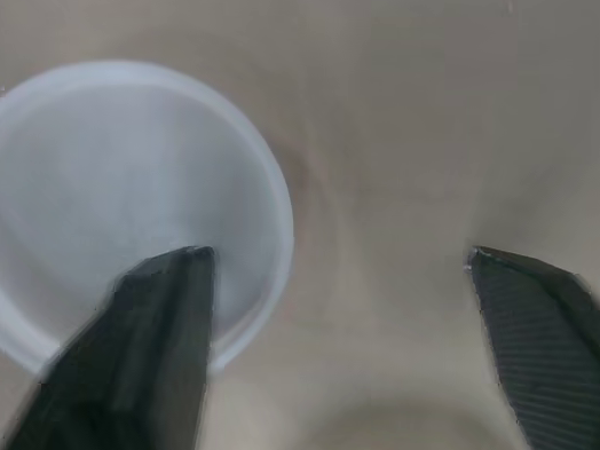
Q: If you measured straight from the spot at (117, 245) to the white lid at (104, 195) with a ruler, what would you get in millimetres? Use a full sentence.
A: A straight line from the spot at (117, 245) to the white lid at (104, 195) would be 11 millimetres long.
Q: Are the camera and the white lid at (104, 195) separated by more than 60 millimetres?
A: Yes
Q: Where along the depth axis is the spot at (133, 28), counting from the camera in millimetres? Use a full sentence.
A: Along the camera's viewing axis, the spot at (133, 28) is 90 millimetres out.
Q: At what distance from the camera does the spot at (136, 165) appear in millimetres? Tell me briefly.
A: The spot at (136, 165) sits 93 millimetres from the camera.
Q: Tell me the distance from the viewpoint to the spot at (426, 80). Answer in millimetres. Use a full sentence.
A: From the lens, the spot at (426, 80) is about 95 millimetres away.
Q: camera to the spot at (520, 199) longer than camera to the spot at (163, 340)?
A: Yes
